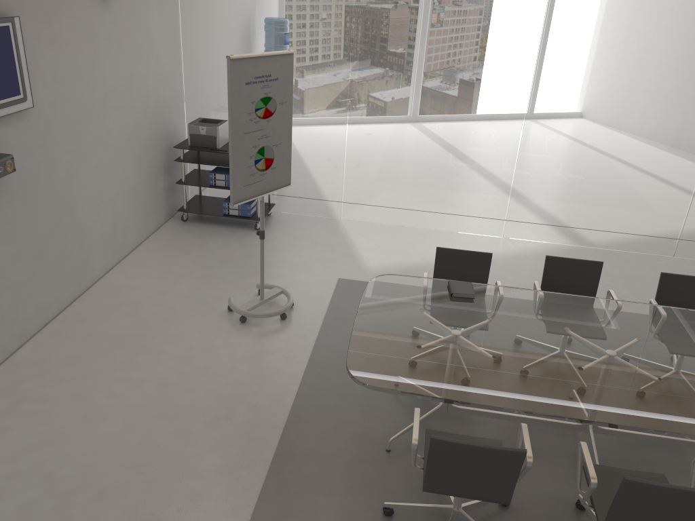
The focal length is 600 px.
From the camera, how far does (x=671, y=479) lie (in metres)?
3.62

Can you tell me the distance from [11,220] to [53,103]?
96cm

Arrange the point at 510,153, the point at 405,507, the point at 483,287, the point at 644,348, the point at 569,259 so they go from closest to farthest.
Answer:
1. the point at 405,507
2. the point at 644,348
3. the point at 483,287
4. the point at 569,259
5. the point at 510,153

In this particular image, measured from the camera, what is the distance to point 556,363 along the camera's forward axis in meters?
3.39

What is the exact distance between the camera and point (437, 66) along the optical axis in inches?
246

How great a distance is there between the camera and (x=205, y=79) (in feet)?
21.9

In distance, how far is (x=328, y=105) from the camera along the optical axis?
6.58m

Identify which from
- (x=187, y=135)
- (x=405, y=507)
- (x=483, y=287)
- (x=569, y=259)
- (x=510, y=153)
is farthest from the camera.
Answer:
(x=187, y=135)

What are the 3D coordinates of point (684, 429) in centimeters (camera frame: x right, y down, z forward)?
(165, 82, 294)

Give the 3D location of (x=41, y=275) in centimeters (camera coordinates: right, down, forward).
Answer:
(-233, 11, 458)

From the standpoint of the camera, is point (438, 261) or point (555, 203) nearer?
point (438, 261)

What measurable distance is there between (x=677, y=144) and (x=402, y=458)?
466 cm

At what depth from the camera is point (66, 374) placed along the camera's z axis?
4182mm

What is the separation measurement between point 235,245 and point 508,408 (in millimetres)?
3929

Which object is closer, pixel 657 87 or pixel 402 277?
pixel 402 277

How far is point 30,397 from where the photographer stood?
12.9 feet

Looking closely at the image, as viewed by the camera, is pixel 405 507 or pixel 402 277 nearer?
pixel 405 507

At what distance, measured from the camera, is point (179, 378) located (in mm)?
4222

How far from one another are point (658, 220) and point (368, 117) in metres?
3.36

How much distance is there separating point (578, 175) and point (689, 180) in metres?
1.12

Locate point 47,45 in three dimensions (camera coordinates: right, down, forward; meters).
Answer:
(-2.16, -1.55, 4.33)

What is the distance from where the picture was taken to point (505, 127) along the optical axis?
6.40 metres

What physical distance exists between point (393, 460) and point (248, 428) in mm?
939
